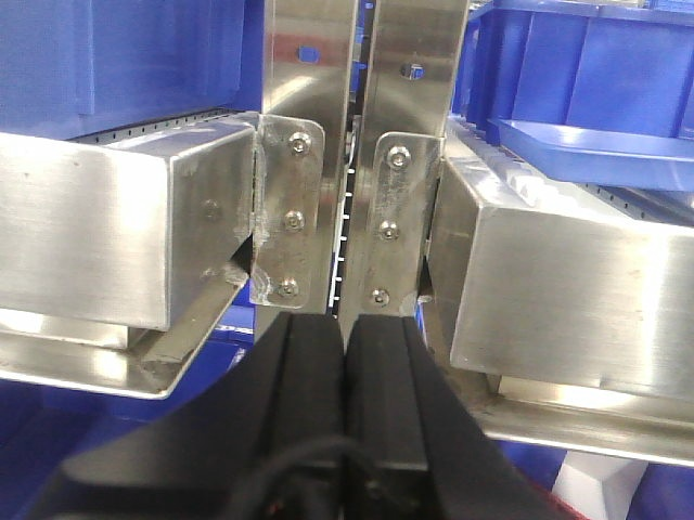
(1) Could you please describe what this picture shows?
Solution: A dark gripper points toward a shiny metal frame with bolted vertical posts, with blue plastic containers on both sides.
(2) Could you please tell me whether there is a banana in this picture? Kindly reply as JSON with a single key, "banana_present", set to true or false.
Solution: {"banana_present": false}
(3) Of pixel (625, 60) and pixel (377, 482), which has the smaller depth?
Solution: That's pixel (377, 482).
(4) Is pixel (281, 445) at less than 6 cm from the camera?
Solution: No
(5) closer one? pixel (590, 274) / the bolted uprights located at (371, 165)
Solution: Pixel (590, 274), by the look of it.
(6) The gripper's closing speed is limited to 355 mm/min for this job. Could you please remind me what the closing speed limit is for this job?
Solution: 355 mm/min
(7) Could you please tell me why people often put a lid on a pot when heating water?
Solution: A lid keeps heat and steam in, so the water boils sooner.
(8) Of pixel (308, 189) and pixel (281, 411), which one is farther from the camera?
Solution: I think pixel (308, 189).
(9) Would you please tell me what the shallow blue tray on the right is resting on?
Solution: The right-hand metal structure
